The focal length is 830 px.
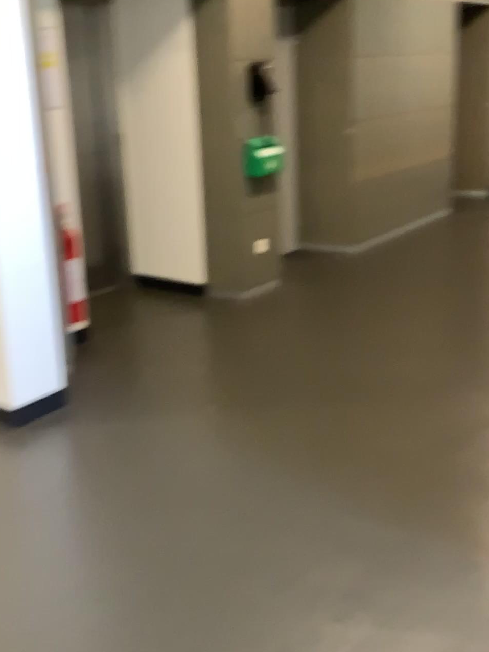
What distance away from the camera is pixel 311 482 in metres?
3.21

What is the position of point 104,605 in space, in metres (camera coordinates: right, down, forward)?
(-0.42, 0.83, 2.53)

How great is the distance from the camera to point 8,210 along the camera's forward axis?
11.8 ft

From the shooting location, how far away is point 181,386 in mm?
4220

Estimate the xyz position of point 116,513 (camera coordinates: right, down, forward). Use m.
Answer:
(-0.46, 0.67, 3.05)

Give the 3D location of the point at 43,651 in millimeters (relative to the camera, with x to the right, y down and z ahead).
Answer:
(-553, 891, 2343)

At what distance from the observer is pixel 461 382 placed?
411cm

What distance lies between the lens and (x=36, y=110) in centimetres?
394

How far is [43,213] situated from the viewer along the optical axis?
3.99 metres

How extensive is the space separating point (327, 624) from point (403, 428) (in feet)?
4.47

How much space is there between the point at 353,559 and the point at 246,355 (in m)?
2.02

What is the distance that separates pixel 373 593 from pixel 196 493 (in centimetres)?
86

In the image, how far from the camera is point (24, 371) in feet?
12.6

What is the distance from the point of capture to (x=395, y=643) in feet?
7.58

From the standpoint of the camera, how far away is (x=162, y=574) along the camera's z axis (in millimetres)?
2668
